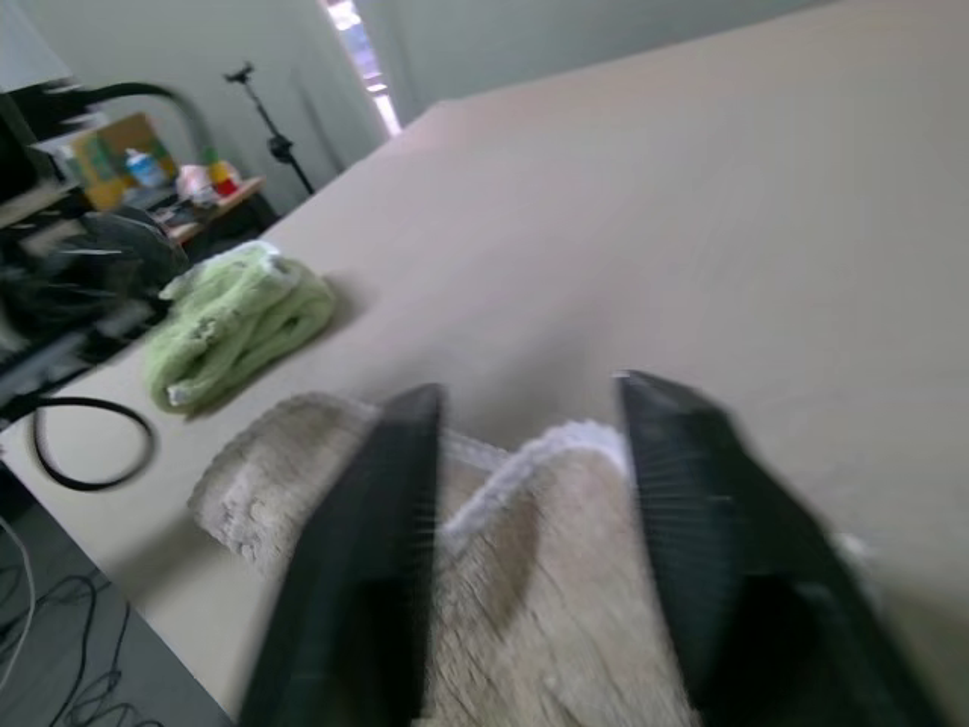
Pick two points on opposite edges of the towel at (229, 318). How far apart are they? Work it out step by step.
Physical size ≈ 14.7 cm
Edges: (145, 378), (303, 266)
Size in pixels = √((303 - 145)² + (378 - 266)²) = 194 px
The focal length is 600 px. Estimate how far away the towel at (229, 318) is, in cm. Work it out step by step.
Depth = focal length · physical size / size in pixels = 600 · 14.7 / 194 = 45.5 cm
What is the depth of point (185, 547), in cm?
33.0
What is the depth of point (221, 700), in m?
0.240
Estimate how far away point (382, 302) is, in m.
0.494
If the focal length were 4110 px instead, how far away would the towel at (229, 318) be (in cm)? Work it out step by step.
Depth = focal length · physical size / size in pixels = 4110 · 14.7 / 194 = 311.4 cm
